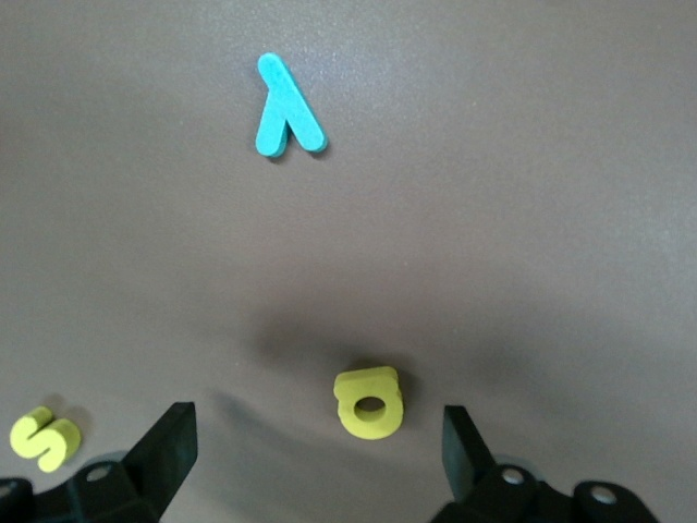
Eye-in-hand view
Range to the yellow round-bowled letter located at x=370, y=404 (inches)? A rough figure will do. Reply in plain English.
From the viewpoint of this photo, the yellow round-bowled letter located at x=370, y=404 is 6 inches away.
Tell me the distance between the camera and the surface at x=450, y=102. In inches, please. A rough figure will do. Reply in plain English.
The surface at x=450, y=102 appears at a camera distance of 6 inches.
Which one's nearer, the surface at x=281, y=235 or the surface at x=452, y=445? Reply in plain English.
Comparing how far the surface at x=281, y=235 and the surface at x=452, y=445 are from the camera, the nearer is the surface at x=452, y=445.
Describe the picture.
A blue letter-shaped piece and two yellow ones lie on a plain grey surface, with two black gripper fingers at the bottom.
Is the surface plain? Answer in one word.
Yes
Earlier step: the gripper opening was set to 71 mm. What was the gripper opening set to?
The gripper opening was set to 71 mm.
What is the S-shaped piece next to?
The left black gripper finger
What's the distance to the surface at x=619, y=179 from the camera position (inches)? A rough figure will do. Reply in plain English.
In camera coordinates, the surface at x=619, y=179 has a depth of 6 inches.
